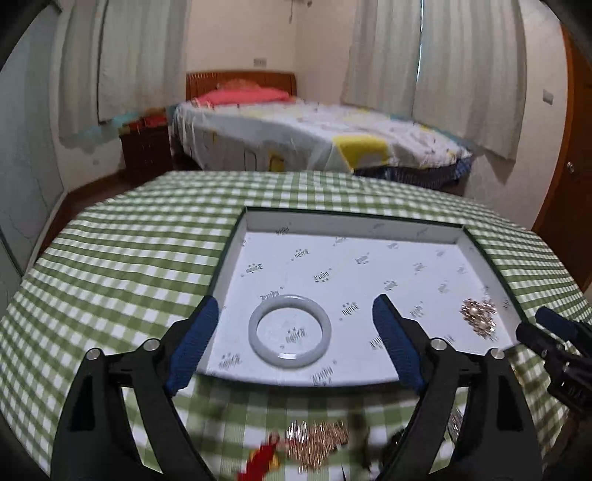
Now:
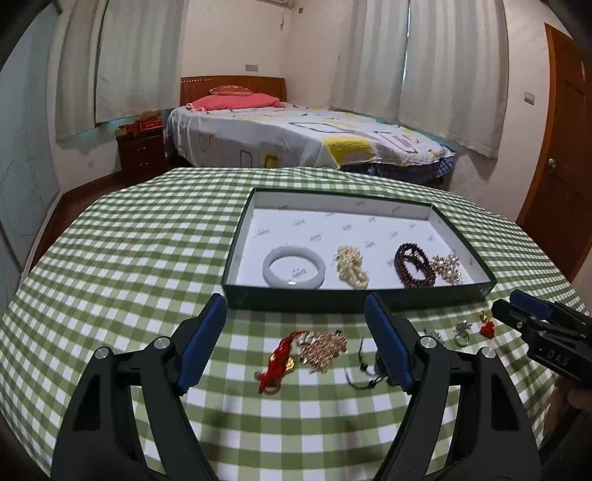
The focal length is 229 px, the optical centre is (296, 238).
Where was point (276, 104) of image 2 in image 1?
[285, 99]
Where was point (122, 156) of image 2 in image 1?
[126, 154]
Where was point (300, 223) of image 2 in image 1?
[303, 254]
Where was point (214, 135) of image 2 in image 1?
[217, 133]
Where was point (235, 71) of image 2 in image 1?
[242, 66]
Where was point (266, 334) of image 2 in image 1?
[247, 422]
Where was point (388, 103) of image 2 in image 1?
[402, 98]
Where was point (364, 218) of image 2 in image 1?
[383, 244]
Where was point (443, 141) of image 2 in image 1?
[460, 140]
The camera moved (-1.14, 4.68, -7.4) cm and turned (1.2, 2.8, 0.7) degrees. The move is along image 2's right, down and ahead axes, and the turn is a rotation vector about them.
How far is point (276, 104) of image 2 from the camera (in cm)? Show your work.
In image 1: (285, 99)
Lens distortion: too large to triangulate
Depth by eye: about 203.7 cm
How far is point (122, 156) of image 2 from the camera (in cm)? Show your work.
In image 1: (126, 154)
Lens distortion: too large to triangulate
Depth by eye: about 145.3 cm
